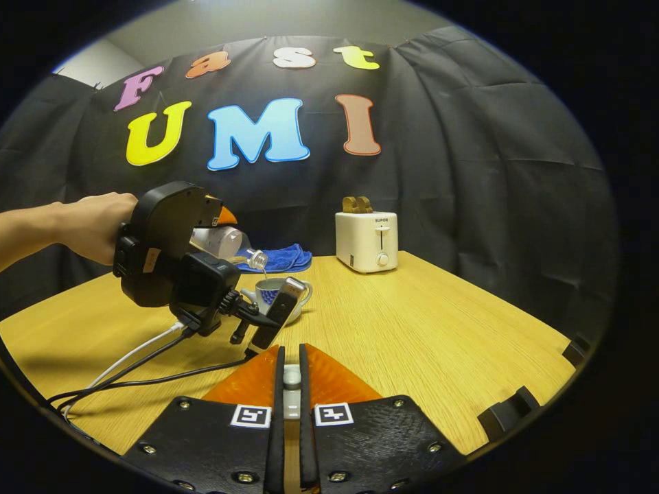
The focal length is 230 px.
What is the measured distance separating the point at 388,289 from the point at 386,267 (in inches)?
4.65

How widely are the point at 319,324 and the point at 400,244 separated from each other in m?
0.599

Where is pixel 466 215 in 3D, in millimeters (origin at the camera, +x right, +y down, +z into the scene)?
(481, -125, 642)

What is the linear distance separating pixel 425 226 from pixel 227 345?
0.752 m

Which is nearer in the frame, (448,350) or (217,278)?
(217,278)

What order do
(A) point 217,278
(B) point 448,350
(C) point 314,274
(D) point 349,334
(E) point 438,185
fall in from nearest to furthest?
(A) point 217,278 < (B) point 448,350 < (D) point 349,334 < (C) point 314,274 < (E) point 438,185

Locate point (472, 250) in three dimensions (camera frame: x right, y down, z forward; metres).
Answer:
(0.494, 0.010, 0.629)

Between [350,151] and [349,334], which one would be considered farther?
[350,151]

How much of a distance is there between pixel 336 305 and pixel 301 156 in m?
0.565

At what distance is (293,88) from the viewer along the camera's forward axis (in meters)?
0.622

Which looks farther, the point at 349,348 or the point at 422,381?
the point at 349,348

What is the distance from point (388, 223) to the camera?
524mm

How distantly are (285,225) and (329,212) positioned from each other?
155mm

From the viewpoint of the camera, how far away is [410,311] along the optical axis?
0.339 metres

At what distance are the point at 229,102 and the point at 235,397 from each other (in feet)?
3.032

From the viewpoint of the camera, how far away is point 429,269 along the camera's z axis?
564 millimetres

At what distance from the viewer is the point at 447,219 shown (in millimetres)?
705

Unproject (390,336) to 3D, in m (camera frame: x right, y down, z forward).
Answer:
(0.089, 0.137, 0.271)

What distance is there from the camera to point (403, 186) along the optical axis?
0.772 metres

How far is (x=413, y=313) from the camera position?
333 mm

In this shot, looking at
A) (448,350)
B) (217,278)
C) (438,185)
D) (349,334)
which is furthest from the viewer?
(438,185)

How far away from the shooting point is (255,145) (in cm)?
64.1

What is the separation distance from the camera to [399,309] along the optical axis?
13.67 inches
